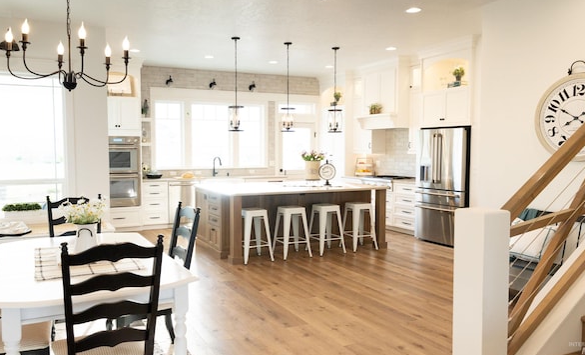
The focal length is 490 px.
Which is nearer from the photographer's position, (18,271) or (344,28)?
(18,271)

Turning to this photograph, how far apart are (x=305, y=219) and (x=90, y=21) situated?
11.5 ft

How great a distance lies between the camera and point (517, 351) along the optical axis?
2254 mm

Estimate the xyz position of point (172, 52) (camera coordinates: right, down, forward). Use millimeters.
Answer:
(-1851, -1922, 7569)

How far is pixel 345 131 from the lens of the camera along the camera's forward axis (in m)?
9.34

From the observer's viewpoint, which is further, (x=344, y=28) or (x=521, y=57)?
(x=344, y=28)

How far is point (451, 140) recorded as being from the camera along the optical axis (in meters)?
6.84

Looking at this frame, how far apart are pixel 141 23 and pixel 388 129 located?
4962mm

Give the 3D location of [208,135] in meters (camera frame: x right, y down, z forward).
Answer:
(-1.63, -0.81, 9.51)

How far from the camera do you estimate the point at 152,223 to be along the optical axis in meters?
8.50

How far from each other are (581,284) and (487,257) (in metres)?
0.77

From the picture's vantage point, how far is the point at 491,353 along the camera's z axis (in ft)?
6.73

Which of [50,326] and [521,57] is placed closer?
[50,326]

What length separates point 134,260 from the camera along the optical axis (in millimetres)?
2869

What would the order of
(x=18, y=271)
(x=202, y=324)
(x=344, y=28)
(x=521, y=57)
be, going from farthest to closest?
(x=344, y=28) → (x=521, y=57) → (x=202, y=324) → (x=18, y=271)

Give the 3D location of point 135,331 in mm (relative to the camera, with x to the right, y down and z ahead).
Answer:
(-738, 722, 2325)

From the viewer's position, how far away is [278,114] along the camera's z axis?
10037 mm

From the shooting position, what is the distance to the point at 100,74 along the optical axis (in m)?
5.99

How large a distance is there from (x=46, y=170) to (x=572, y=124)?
5.55 meters

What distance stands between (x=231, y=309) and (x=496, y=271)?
2.75 meters

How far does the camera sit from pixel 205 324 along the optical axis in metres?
3.92

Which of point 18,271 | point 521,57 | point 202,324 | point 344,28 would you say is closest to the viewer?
point 18,271

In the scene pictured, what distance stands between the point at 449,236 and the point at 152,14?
4.85 m
